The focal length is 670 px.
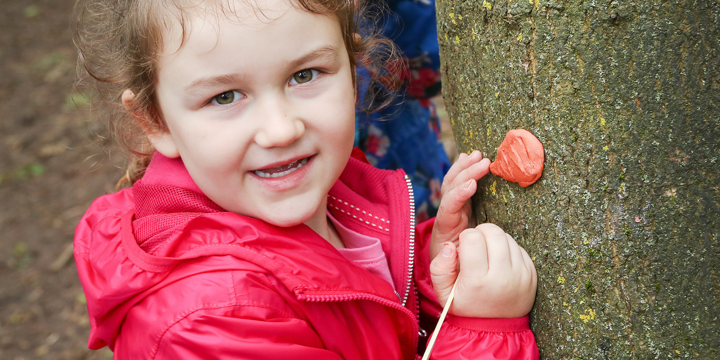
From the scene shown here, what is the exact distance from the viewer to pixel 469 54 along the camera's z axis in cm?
160

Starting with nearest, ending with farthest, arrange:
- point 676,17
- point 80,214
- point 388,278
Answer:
point 676,17 < point 388,278 < point 80,214

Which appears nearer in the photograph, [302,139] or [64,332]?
[302,139]

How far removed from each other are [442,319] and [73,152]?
17.3 feet

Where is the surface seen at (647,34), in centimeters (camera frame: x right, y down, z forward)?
(56, -28, 129)

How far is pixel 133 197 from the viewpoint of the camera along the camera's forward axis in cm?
183

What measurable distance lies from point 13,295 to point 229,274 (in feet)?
11.8

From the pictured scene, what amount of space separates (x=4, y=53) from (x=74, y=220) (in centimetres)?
400

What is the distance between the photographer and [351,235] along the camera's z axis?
2001 millimetres

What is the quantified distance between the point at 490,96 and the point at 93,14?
3.81 feet

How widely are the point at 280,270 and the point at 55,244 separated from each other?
397cm

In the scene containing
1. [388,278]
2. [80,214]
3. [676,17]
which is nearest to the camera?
[676,17]

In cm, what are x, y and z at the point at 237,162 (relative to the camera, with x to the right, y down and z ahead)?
(-29, -4, 158)

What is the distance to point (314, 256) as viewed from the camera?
1.64 m

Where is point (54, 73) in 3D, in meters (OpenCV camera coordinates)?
(-3.37, -1.18, 7.45)

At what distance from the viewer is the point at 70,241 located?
196 inches

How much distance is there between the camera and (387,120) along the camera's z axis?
249cm

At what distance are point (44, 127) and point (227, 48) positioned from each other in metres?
5.82

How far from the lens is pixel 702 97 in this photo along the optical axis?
50.6 inches

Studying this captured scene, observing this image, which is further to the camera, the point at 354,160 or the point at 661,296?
the point at 354,160

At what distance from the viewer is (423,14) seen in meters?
2.34

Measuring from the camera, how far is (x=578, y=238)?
146 centimetres

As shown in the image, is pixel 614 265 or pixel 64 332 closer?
pixel 614 265
